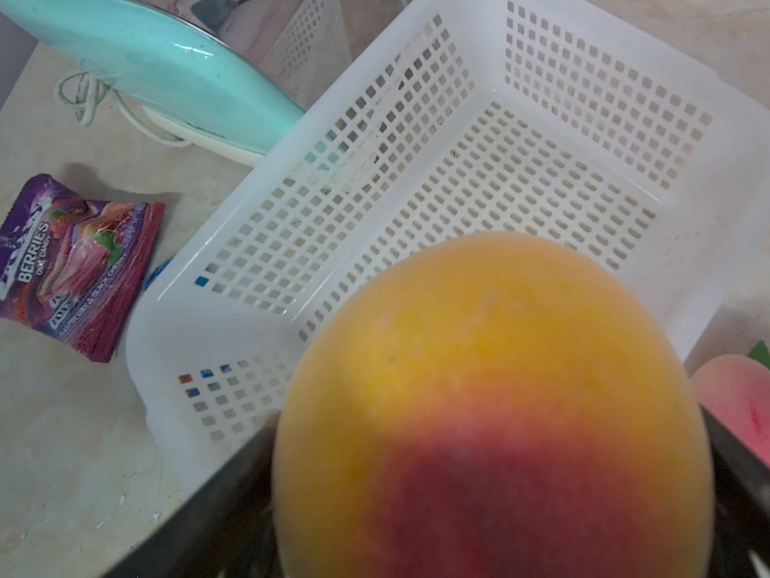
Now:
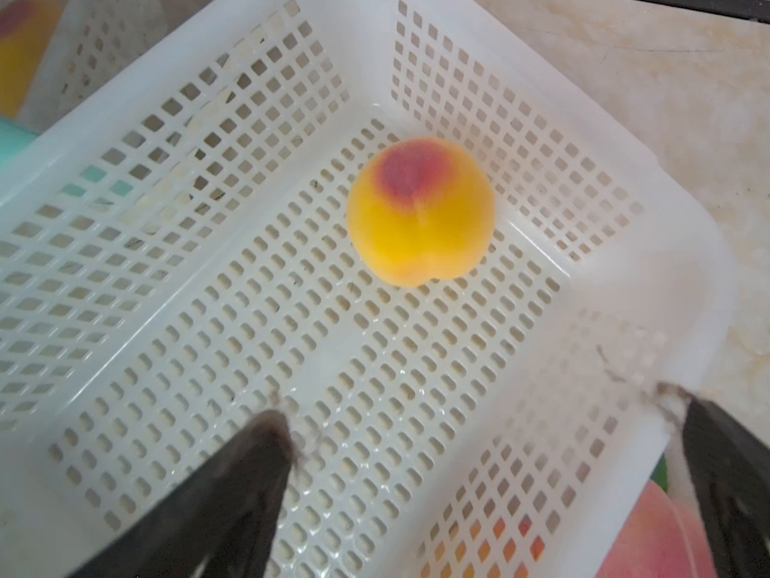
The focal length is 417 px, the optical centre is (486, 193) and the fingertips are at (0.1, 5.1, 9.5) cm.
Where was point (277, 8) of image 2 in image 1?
[429, 21]
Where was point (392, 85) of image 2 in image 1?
[505, 71]
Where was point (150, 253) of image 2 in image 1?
[346, 208]
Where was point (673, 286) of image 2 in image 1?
[743, 175]
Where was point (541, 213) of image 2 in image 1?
[631, 150]
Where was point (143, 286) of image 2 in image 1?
[341, 233]
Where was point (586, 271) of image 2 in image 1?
[675, 195]
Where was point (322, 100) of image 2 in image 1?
[456, 88]
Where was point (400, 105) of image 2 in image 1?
[512, 86]
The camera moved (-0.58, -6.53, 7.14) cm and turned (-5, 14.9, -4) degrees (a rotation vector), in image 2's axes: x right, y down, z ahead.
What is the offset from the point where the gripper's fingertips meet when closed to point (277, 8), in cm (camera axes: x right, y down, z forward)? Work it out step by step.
Match in image 1: (429, 21)
Lens distortion: small, but non-square pixels can throw off triangulation
Depth ~ 20.9 cm
Right of the camera ~ -10.5 cm
Down from the camera ~ -8.6 cm
Offset = (right, down, depth) - fingertips = (-10.5, -8.6, 20.9) - (0.1, 5.1, 9.5) = (-10.6, -13.7, 11.4) cm
Would closing now pinch that exact spot? no
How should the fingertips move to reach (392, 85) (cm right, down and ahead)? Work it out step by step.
Match in image 1: (505, 71)
Lens distortion: small, but non-square pixels can throw off triangulation
Depth ~ 27.6 cm
Right of the camera ~ -6.2 cm
Down from the camera ~ -6.7 cm
Offset = (right, down, depth) - fingertips = (-6.2, -6.7, 27.6) - (0.1, 5.1, 9.5) = (-6.3, -11.8, 18.1) cm
Would closing now pinch that exact spot? no
